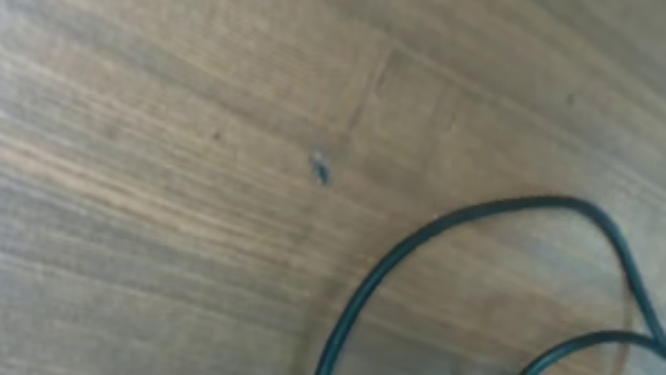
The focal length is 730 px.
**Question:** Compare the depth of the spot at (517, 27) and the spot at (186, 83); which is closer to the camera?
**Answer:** The spot at (186, 83) is nearer.

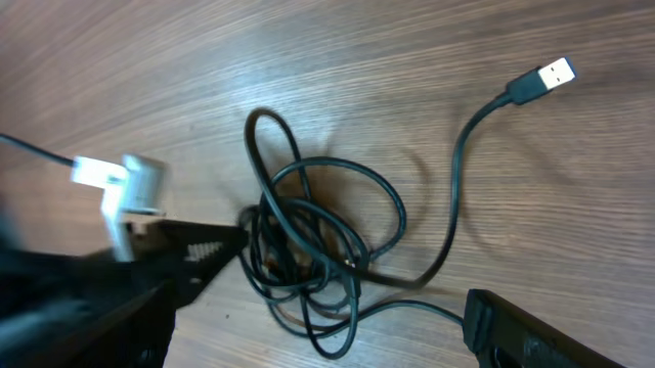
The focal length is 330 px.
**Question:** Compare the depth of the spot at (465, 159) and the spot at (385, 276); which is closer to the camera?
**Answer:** The spot at (465, 159) is nearer.

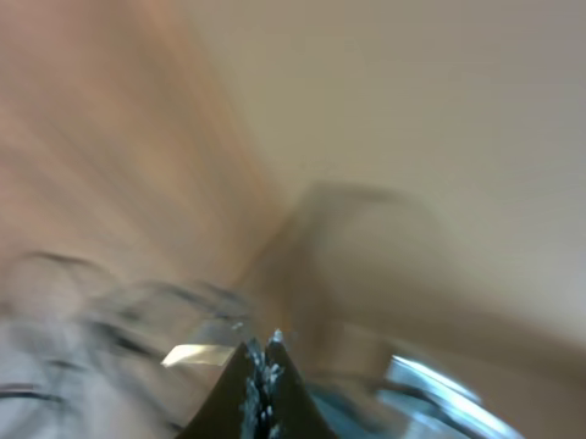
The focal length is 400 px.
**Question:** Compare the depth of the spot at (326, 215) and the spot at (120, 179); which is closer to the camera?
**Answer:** The spot at (120, 179) is nearer.

